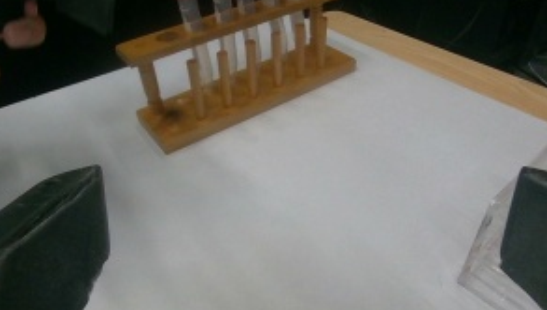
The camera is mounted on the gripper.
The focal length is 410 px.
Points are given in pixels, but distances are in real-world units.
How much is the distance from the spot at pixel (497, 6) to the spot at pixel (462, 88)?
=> 1152 mm
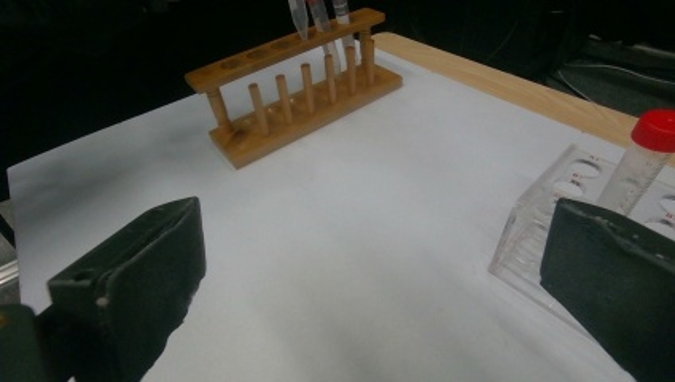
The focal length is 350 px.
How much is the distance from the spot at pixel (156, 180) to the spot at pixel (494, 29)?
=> 1419 mm
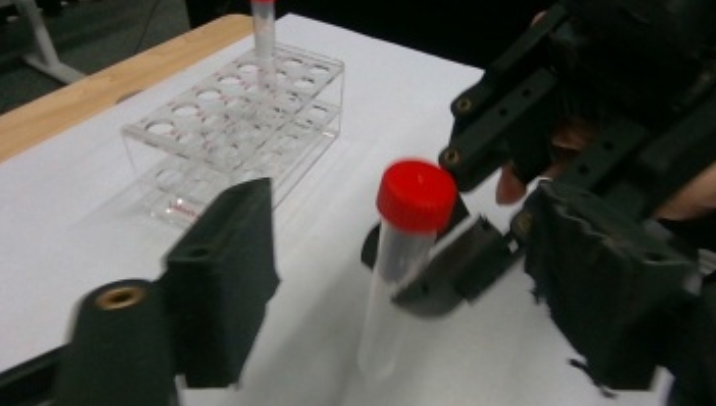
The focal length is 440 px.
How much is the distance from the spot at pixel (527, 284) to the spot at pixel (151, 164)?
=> 297 mm
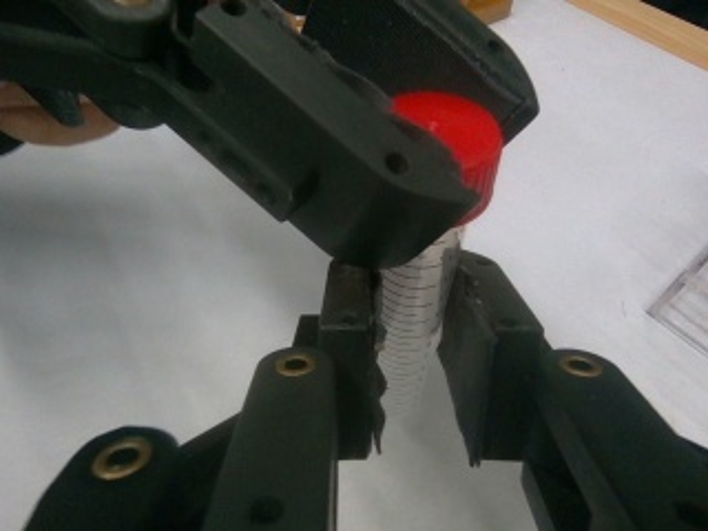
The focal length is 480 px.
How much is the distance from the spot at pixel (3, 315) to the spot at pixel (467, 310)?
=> 231 mm
